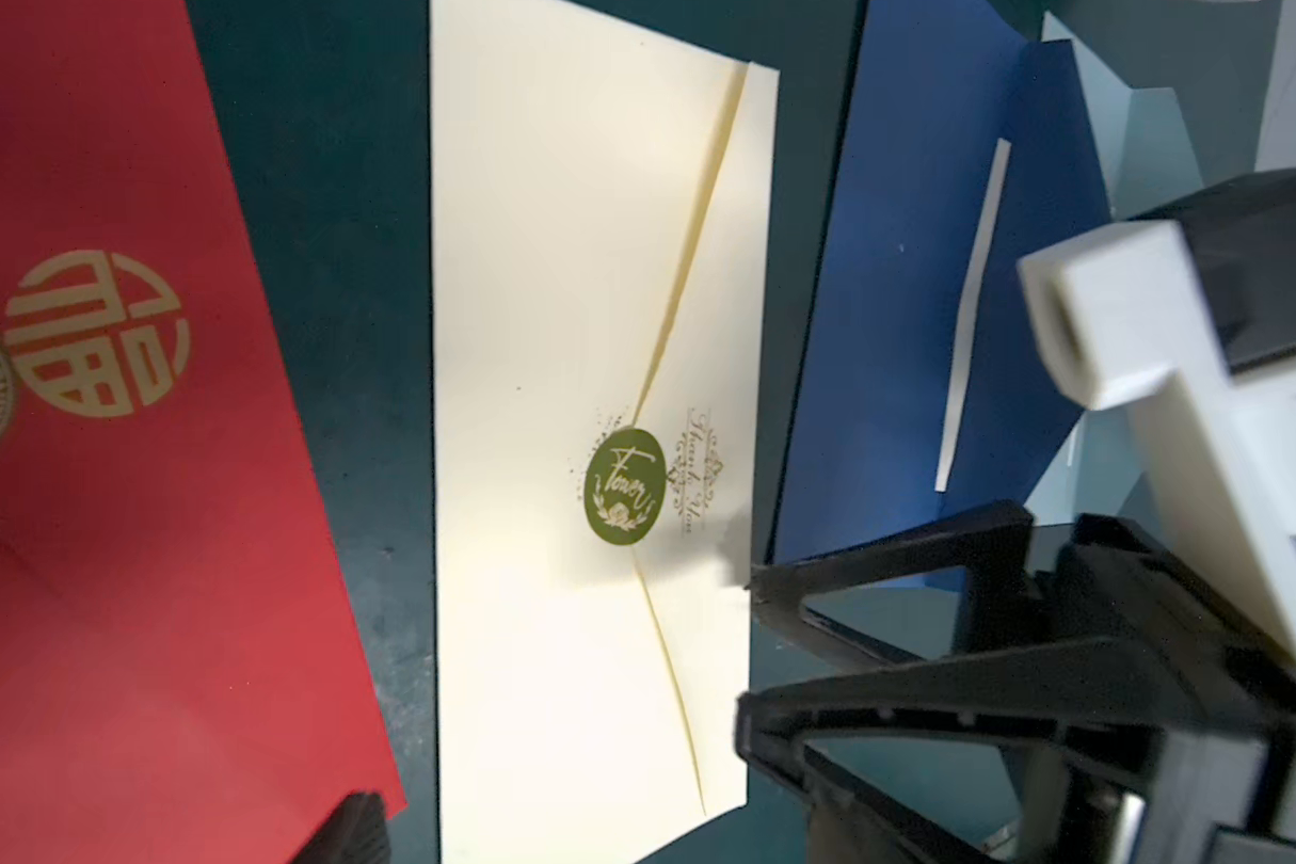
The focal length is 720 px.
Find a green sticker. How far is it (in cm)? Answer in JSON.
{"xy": [626, 486], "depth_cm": 19.6}
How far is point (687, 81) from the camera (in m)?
0.192
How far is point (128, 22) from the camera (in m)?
0.117
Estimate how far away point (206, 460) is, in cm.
13.2
